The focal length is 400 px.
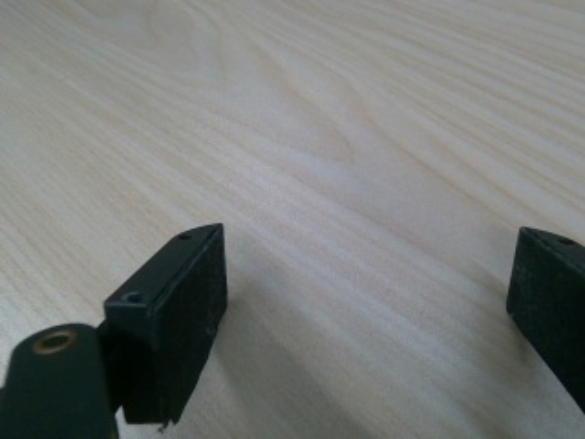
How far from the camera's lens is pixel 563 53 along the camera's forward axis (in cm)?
14.3

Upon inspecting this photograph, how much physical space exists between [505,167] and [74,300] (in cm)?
13.3

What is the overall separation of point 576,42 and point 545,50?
0.046ft

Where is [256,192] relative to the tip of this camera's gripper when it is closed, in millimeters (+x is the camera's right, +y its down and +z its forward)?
(-30, -15, 13)

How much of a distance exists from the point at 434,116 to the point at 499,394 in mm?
89

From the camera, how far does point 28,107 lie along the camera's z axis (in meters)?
0.15

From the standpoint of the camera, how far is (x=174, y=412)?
65 mm

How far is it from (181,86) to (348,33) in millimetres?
68

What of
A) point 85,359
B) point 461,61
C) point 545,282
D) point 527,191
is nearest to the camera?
point 85,359

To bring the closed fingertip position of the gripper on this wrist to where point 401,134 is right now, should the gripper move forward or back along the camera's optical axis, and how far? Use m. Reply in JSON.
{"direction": "forward", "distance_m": 0.020}

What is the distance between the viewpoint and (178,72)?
154mm

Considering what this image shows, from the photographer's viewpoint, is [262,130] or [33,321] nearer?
[33,321]

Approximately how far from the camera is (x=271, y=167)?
129 millimetres

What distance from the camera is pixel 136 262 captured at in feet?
0.38

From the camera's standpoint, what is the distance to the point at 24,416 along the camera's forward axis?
0.04 m

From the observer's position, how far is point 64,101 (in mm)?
151

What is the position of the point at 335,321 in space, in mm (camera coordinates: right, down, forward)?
(11, 26, 103)

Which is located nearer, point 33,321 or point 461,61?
point 33,321

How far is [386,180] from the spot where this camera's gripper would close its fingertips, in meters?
0.02

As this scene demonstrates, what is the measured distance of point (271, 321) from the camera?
0.10m

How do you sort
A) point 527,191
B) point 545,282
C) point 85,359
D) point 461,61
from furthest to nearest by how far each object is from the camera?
point 461,61, point 527,191, point 545,282, point 85,359

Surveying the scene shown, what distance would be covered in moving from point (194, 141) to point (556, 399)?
5.00 inches

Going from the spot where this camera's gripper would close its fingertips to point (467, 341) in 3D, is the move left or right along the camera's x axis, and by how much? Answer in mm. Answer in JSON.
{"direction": "right", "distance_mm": 25}

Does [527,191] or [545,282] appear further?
[527,191]

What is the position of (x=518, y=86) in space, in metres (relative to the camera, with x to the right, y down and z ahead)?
(0.082, -0.048, 0.137)

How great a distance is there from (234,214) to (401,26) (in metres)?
0.10

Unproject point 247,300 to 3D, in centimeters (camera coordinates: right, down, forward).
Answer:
(-1.2, 2.2, 10.8)
